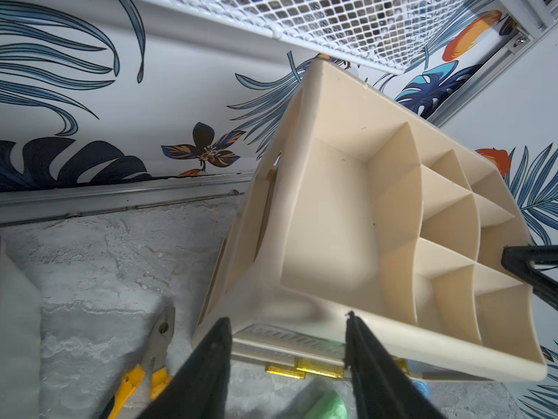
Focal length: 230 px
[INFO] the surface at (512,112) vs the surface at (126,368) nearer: surface at (126,368)
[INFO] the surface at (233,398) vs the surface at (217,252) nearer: surface at (233,398)
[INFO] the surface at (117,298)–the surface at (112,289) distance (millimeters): 12
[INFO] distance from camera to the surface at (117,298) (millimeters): 291
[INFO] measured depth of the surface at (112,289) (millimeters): 293
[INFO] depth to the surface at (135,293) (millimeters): 300
